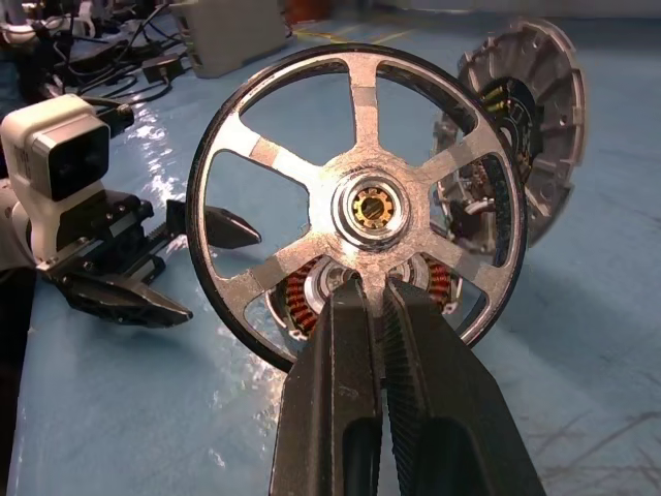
Operator: Can you see whether pixel (557,171) or the hub at (372,207) is farther from the camera?
Robot: Pixel (557,171).
Operator: Give the depth of pixel (493,286) relative to the camera. Report lengths in mm.
Robot: 99 mm.
Operator: Depth estimate for pixel (400,477), please. Report lengths in mm.
Robot: 70 mm.
Operator: Taking pixel (522,225) as the closer one, how much farther is pixel (205,462), in mm?
Robot: 69 mm.
Operator: Please tell me the depth of pixel (165,292) as seen from the camera. Report lengths in mm.
Robot: 266 mm.
Operator: Depth to pixel (171,63), please. Report lengths in mm.
Robot: 767 mm.
Operator: what's the real distance pixel (493,286) to the hub at (372,207)
Report lengths in mm.
Robot: 35 mm.
